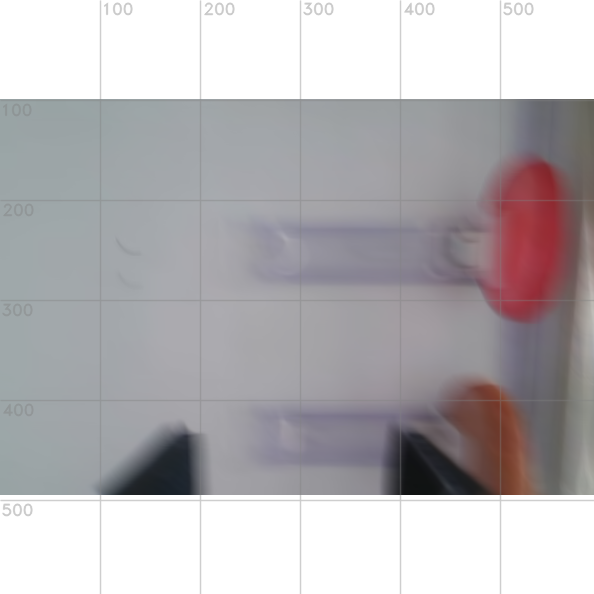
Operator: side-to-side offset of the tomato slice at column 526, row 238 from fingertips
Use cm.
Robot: 10.8cm right.
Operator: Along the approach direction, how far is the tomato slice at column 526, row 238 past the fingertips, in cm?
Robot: About 13.5cm.
